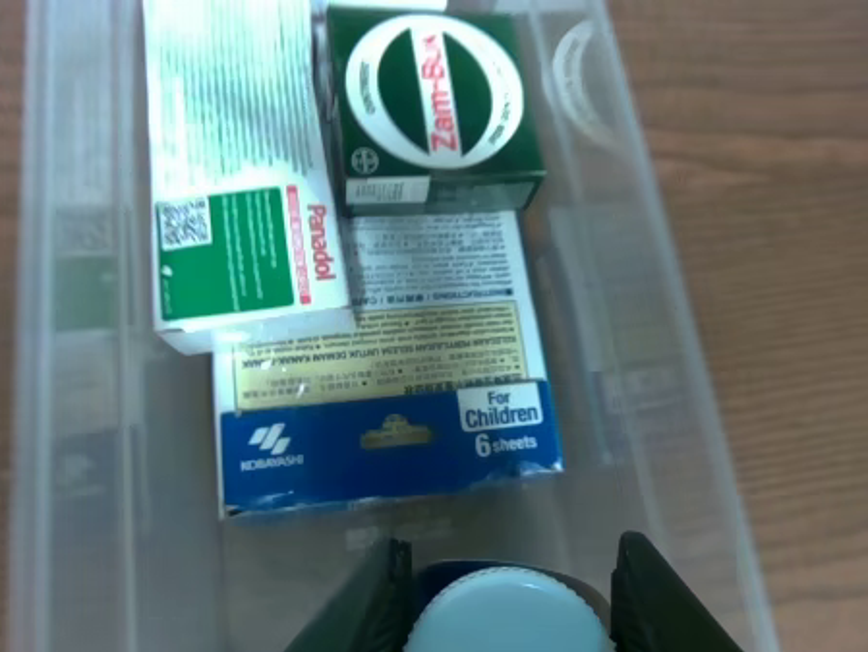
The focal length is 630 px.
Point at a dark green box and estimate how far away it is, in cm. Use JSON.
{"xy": [439, 151], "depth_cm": 18.9}
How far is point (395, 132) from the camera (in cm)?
18.6
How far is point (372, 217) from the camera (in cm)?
20.4
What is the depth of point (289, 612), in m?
0.195
